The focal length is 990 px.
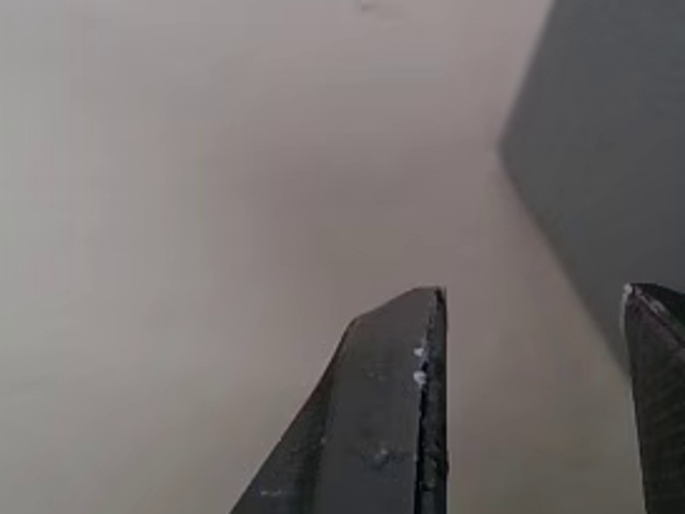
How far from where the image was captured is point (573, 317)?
0.11 meters

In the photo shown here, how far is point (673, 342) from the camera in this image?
81 millimetres

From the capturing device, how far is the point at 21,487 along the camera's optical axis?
9.7cm

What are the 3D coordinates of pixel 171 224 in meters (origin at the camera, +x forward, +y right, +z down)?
(0.113, -0.019, -0.004)

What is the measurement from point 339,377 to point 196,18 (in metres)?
0.07

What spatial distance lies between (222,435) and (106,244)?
0.084 feet

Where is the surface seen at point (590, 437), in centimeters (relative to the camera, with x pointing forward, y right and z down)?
(10.2, 2.6, 1.9)

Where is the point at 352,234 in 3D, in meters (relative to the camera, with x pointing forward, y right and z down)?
(0.115, 0.001, -0.003)

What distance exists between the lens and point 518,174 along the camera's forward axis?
12.2cm

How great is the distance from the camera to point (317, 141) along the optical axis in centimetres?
12.1

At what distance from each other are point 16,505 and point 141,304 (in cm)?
2.4

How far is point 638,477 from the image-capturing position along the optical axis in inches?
3.90

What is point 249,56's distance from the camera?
12.7 cm

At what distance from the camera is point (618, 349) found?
111 mm

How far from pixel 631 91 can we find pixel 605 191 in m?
0.01

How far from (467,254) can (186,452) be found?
0.130 ft

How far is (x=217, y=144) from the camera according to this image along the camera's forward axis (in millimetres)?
119
